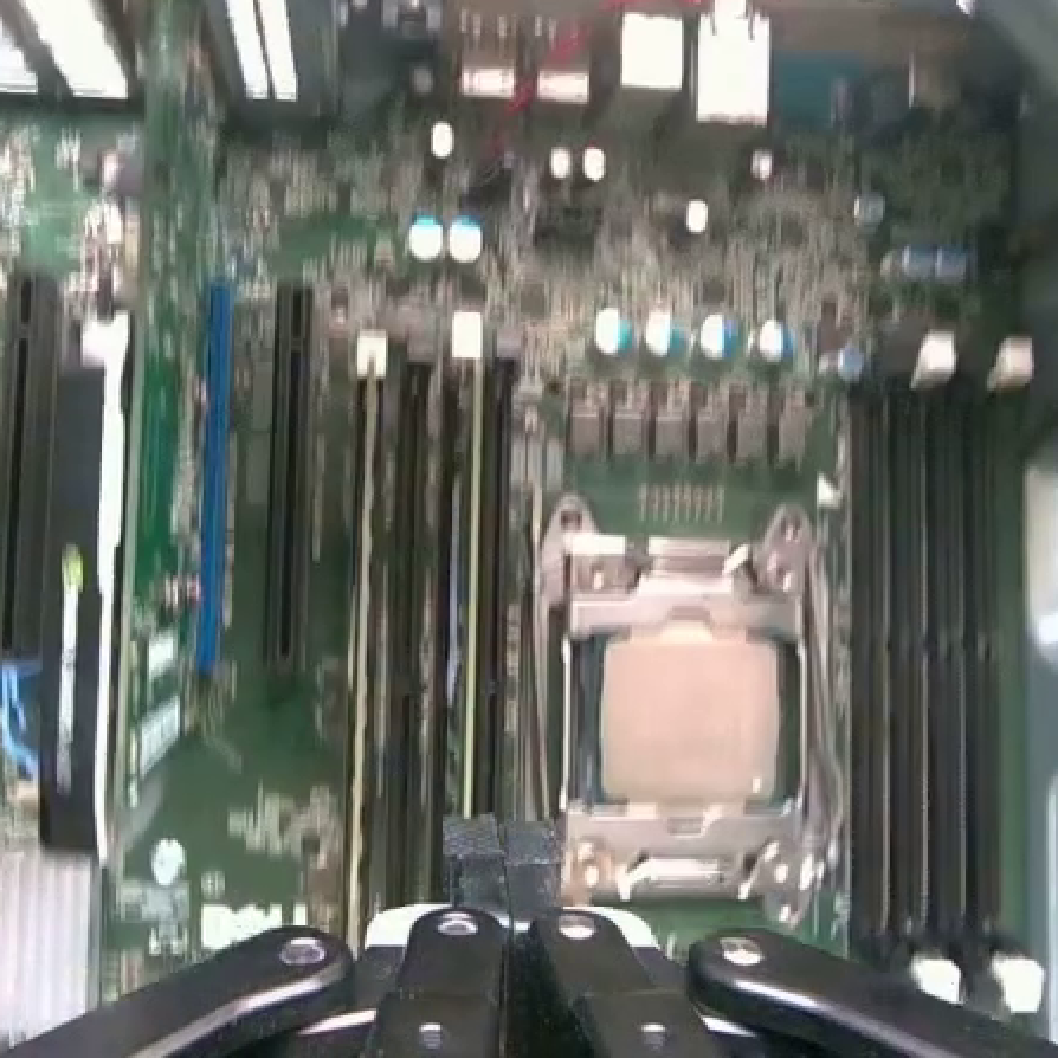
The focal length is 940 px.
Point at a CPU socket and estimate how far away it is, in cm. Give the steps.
Pixel: (697, 749)
Edges: (677, 540), (709, 896)
Apparent size = sqrt((709 - 677)^2 + (896 - 540)^2) = 357 px
True size: about 8.6 cm
Depth = focal length * true size / apparent size = 940 * 8.6 / 357 = 22.6 cm
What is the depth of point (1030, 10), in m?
0.19
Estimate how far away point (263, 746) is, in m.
0.22
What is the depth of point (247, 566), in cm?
22.3
